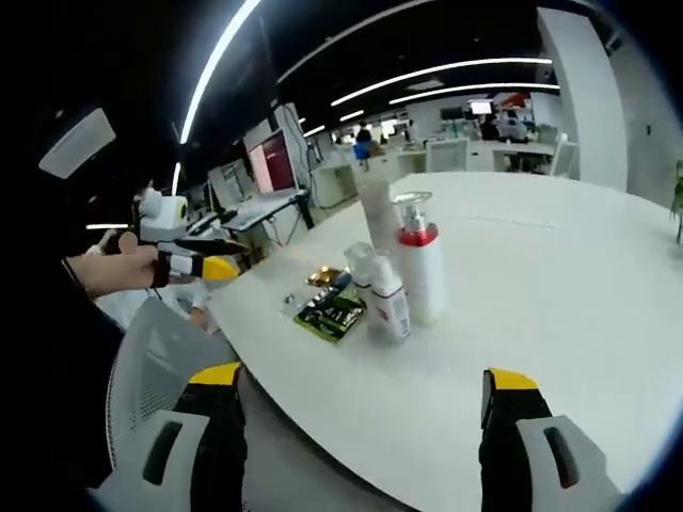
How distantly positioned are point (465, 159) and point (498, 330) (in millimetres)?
1924

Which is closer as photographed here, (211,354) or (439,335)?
(439,335)

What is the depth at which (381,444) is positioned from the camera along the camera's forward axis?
16.2 cm

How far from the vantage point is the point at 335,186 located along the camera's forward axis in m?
3.723

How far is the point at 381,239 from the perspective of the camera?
265 mm

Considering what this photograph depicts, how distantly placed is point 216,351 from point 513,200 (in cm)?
84.6

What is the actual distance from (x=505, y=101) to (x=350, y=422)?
5.763 meters

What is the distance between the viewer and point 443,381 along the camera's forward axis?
0.203 meters

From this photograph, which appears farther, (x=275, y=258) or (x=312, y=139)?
(x=312, y=139)

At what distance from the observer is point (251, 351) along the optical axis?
320mm

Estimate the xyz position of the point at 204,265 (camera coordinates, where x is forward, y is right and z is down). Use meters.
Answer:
(0.233, -0.185, -0.001)

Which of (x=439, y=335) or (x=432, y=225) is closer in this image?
(x=432, y=225)

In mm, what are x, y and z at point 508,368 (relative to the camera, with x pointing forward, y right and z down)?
(183, 167, 112)

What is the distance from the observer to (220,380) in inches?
3.13

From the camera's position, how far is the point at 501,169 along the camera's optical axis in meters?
2.047

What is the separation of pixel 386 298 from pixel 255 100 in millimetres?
702

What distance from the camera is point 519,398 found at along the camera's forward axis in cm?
6.1

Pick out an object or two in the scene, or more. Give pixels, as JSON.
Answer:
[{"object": "grey mesh chair", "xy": [159, 363]}]
